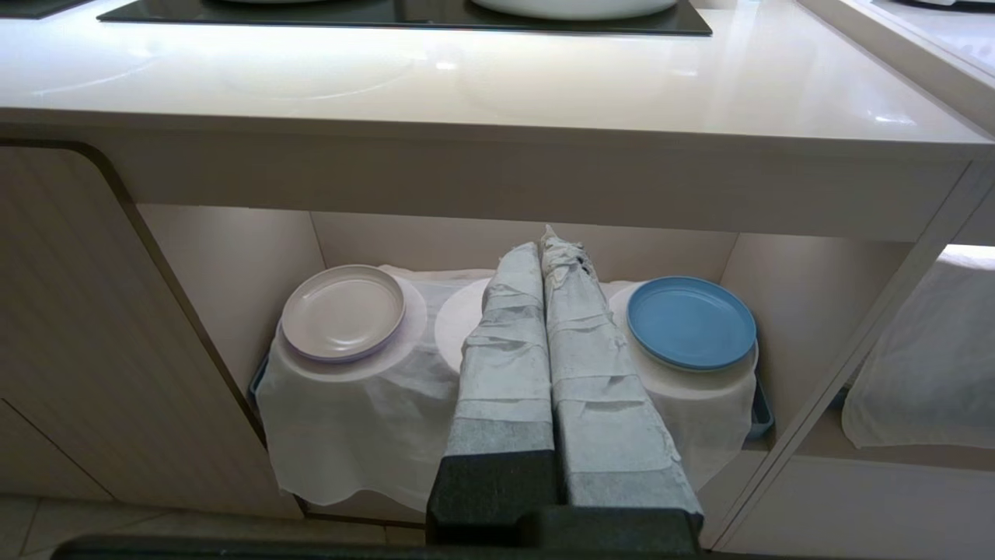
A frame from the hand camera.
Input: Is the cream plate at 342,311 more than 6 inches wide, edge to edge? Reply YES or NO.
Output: YES
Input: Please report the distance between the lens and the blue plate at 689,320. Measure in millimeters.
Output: 801 millimeters
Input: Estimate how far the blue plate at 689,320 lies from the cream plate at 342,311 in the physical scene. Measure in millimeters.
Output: 557 millimeters
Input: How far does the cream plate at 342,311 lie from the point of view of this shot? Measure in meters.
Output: 0.81 meters
